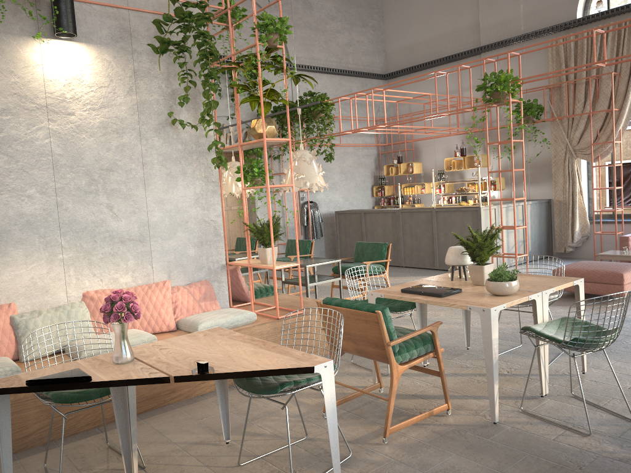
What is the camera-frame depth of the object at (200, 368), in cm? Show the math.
Edges: (191, 370), (214, 368)
Physical size across the view ≈ 11.4 cm
Size in the image = √((214 - 191)² + (370 - 368)²) = 23 px
Focal length ≈ 550 px
Depth = focal length × physical size / size in the image = 550 × 11.4 / 23 = 272.6 cm
